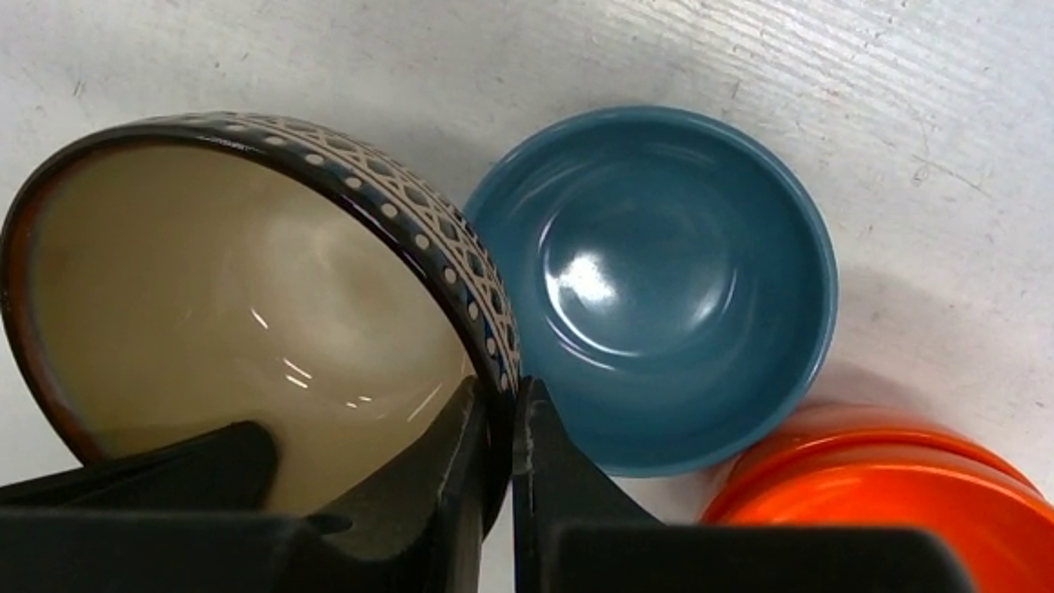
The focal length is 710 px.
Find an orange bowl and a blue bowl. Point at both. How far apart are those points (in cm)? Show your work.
Orange bowl: pixel (1045, 584), depth ≈ 19.2 cm
Blue bowl: pixel (656, 244), depth ≈ 24.4 cm
Offset in the image plane ≈ 13.8 cm
Depth offset = 24.4 - 19.2 = 5.2 cm
Total distance = sqrt(offset in the image plane^2 + depth offset^2) = sqrt(13.8^2 + 5.2^2) = 14.7 cm
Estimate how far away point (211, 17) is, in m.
0.246
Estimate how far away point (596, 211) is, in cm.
24.3
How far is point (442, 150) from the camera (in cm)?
25.0
